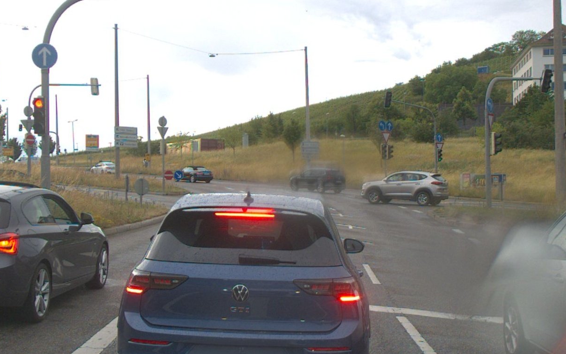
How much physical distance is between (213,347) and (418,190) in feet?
112

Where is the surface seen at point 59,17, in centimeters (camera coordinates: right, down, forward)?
(-529, -359, 1764)

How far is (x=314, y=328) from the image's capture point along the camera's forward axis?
4.66 meters

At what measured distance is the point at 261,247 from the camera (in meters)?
4.81

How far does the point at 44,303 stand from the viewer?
26.6 feet

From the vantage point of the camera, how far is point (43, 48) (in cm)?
1765

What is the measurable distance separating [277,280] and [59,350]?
309 cm

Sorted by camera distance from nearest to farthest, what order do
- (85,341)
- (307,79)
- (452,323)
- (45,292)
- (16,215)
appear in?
(85,341) → (16,215) → (45,292) → (452,323) → (307,79)

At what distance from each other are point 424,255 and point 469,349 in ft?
32.8

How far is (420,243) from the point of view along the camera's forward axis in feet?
66.5

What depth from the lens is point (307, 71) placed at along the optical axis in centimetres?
6821

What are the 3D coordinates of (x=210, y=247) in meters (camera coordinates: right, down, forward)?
(-0.46, 0.43, 4.80)

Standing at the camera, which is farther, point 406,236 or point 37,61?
point 406,236

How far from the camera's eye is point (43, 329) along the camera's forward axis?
7.81 metres

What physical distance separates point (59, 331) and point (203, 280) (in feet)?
11.7

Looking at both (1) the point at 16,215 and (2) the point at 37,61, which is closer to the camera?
(1) the point at 16,215

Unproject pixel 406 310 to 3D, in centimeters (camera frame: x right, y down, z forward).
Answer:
(160, 165, 979)

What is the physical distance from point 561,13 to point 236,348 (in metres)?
26.7

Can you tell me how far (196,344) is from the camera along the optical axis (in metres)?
4.60

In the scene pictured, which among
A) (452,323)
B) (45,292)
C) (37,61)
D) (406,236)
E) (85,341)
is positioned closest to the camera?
(85,341)

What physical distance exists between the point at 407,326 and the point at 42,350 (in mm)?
4070

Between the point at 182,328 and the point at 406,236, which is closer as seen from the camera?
the point at 182,328

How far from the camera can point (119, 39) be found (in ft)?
191
